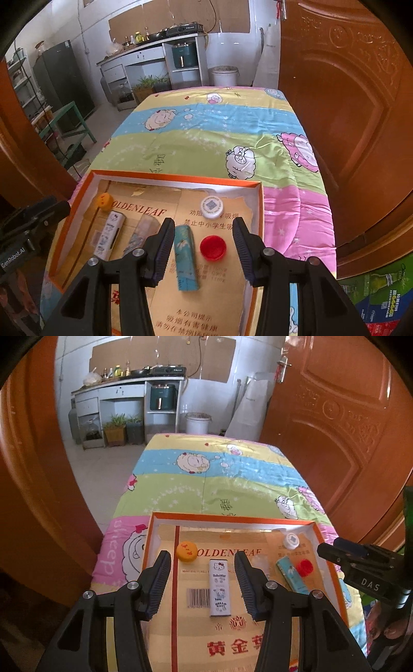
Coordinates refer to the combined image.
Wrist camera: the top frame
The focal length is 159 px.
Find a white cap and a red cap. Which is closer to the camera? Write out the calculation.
White cap: at (212, 206), depth ≈ 20.1 cm
Red cap: at (213, 247), depth ≈ 17.1 cm
Comparison: 17.1 < 20.1
Answer: red cap
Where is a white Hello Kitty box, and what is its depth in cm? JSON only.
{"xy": [109, 232], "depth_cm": 19.1}
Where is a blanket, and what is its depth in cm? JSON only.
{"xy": [219, 134], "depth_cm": 30.8}
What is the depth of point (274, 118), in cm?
33.0
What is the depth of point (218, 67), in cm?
144.4
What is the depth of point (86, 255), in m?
0.178
